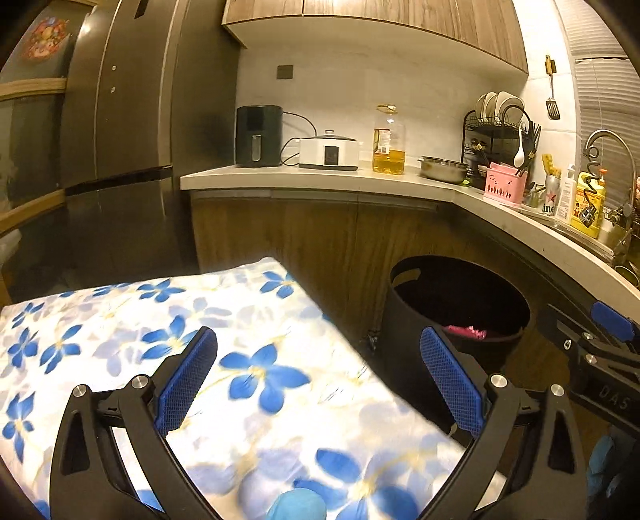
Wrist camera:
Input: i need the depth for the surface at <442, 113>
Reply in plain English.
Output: About 1096 mm.
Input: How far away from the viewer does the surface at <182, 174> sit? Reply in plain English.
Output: 779 mm or so.
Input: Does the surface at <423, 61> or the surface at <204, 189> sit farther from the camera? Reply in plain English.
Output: The farther one is the surface at <423, 61>.
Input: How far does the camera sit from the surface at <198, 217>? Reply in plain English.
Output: Around 845 mm.
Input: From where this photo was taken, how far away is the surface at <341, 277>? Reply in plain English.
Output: About 925 mm from the camera.
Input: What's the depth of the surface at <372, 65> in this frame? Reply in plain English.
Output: Estimated at 1013 mm.
